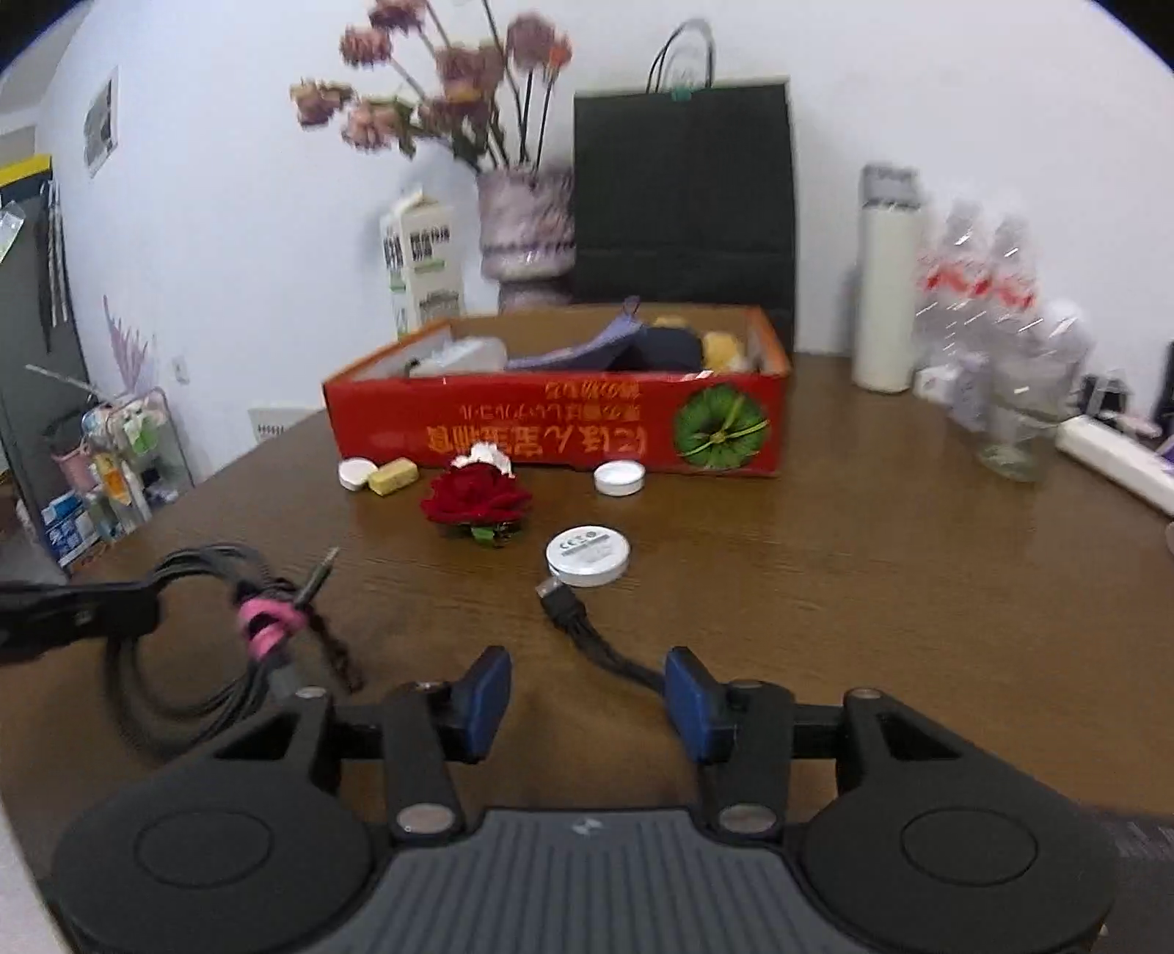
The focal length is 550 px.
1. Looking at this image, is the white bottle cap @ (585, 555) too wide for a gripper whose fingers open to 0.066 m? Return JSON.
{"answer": false}
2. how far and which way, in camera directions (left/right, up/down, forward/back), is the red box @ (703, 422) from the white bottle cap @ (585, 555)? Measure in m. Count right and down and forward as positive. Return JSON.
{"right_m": 0.071, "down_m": -0.078, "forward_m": 0.057}
